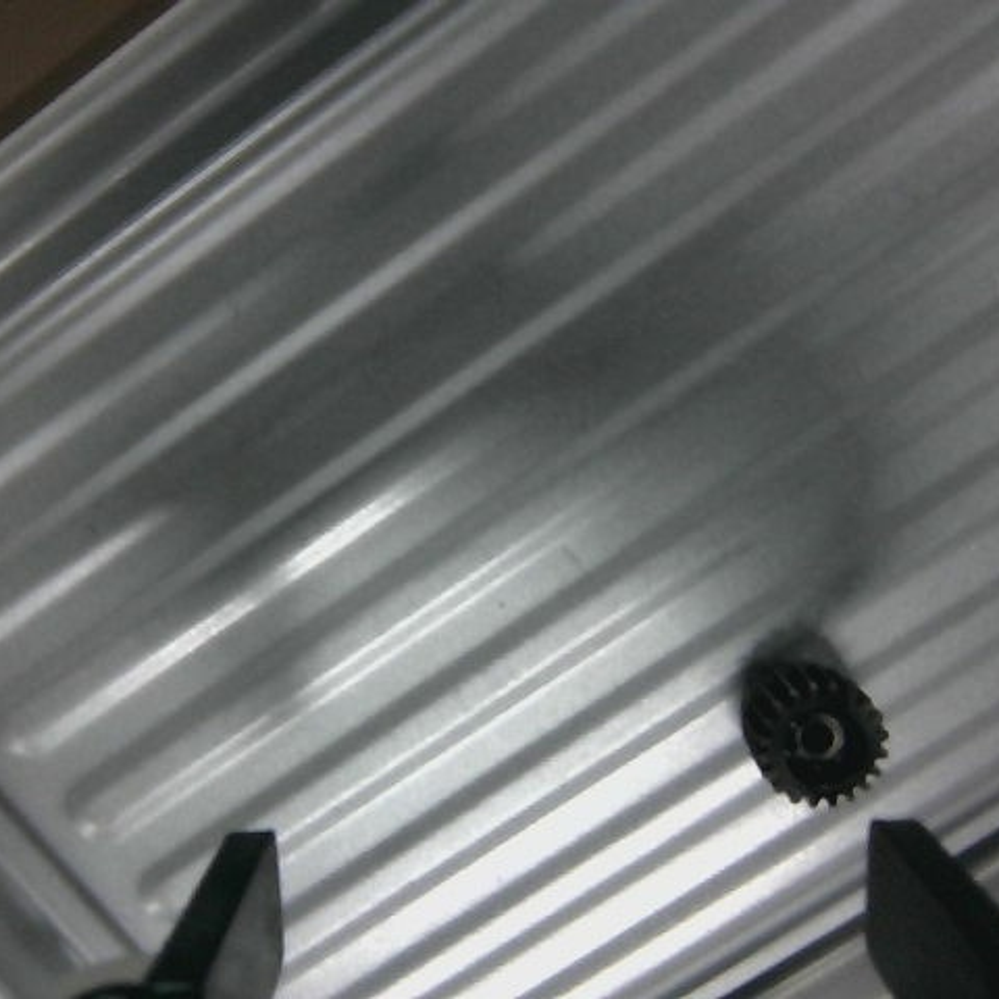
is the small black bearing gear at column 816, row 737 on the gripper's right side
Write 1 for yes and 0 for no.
1
